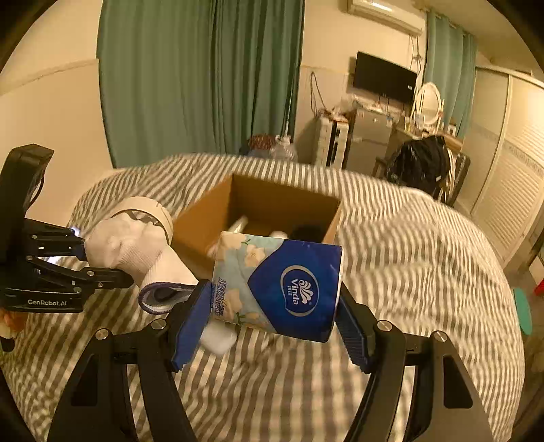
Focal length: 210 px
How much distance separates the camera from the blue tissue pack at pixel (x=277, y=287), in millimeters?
98 millimeters from the camera.

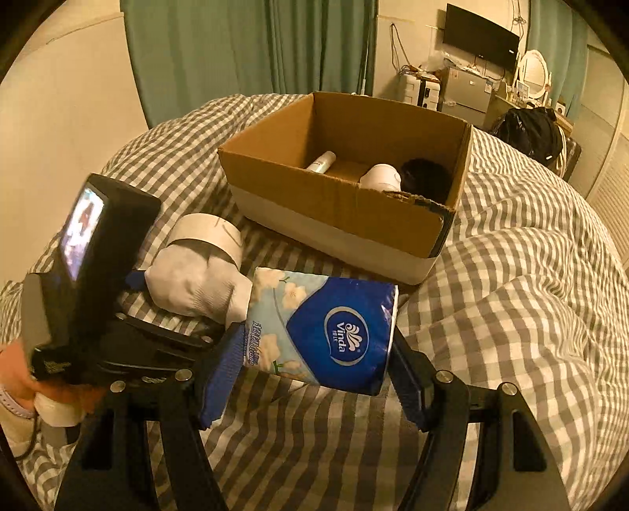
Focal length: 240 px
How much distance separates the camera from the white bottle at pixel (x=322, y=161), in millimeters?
315 millimeters from the camera.

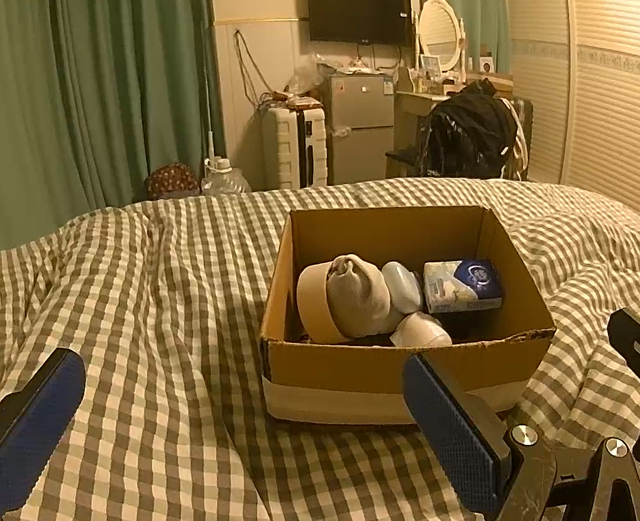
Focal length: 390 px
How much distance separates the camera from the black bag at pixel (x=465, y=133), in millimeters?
1408 millimeters from the camera.

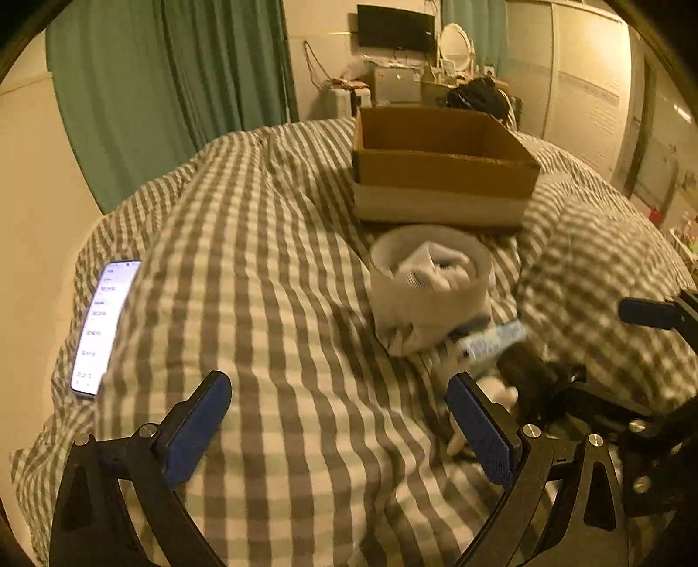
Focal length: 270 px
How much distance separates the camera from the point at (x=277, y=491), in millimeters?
87 millimeters from the camera.

